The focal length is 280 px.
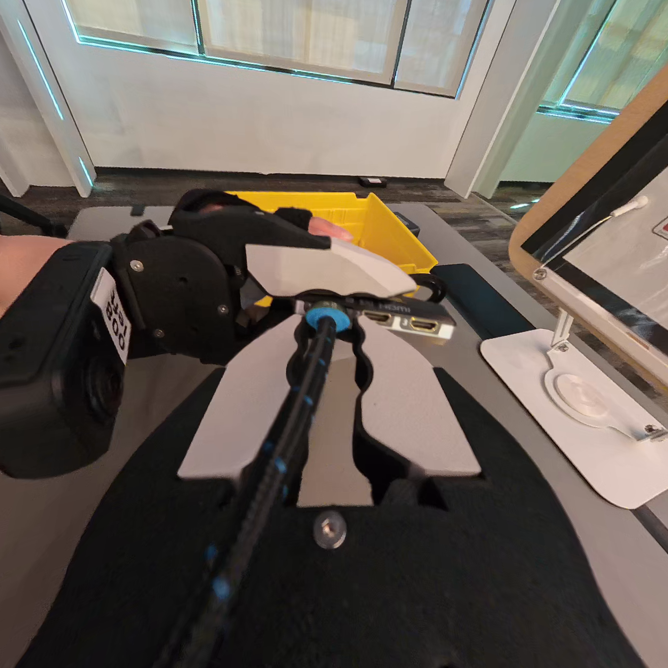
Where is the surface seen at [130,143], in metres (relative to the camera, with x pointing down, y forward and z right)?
(-1.436, 2.113, -1.536)

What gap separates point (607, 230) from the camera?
0.872 feet

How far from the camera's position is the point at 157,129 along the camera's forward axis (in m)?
2.11

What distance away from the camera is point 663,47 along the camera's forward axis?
3079 millimetres

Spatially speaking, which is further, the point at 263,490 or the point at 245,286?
the point at 245,286

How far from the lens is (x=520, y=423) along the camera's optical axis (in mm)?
333

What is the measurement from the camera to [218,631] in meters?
0.04

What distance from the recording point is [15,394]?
0.07 meters

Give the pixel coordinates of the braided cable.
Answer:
(275,466)

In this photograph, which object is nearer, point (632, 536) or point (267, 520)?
point (267, 520)

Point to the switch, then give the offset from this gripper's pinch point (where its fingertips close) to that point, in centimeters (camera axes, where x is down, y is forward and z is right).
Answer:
(408, 318), offset (-0.2, 0.6, 4.2)

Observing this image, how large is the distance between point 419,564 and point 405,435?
2.9 centimetres

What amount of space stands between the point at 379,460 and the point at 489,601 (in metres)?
0.03

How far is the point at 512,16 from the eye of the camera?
7.646ft

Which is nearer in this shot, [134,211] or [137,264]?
[137,264]

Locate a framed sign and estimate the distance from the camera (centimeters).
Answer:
(596, 231), 27.2 centimeters

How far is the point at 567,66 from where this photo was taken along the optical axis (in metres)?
2.88

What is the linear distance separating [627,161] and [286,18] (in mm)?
2739

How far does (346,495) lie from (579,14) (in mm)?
3844

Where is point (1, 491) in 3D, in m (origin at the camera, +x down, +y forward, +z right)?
(0.125, 0.222, -0.263)

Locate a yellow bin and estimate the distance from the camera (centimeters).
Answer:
[361,224], 51.2 centimeters
